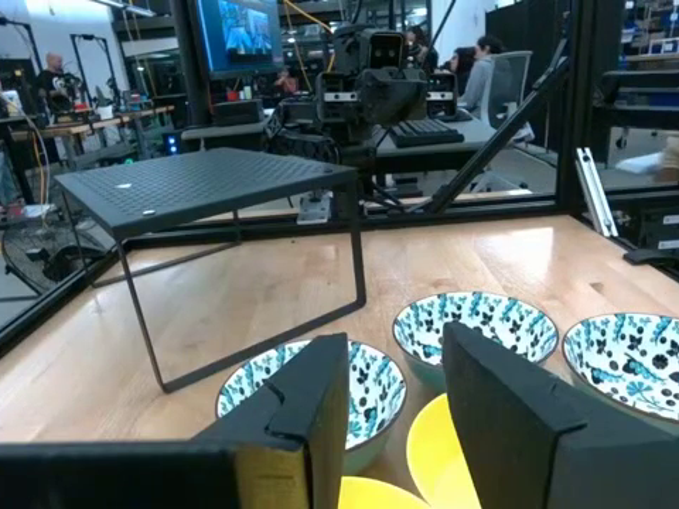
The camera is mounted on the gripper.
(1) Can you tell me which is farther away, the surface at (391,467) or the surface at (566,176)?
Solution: It's the surface at (566,176).
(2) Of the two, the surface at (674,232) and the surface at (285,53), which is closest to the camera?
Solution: Closer: the surface at (674,232)
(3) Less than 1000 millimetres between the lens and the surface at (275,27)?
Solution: No
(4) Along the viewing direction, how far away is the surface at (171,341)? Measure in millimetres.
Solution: Close to 478 millimetres.
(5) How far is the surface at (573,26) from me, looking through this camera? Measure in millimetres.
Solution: The camera is 642 millimetres from the surface at (573,26).
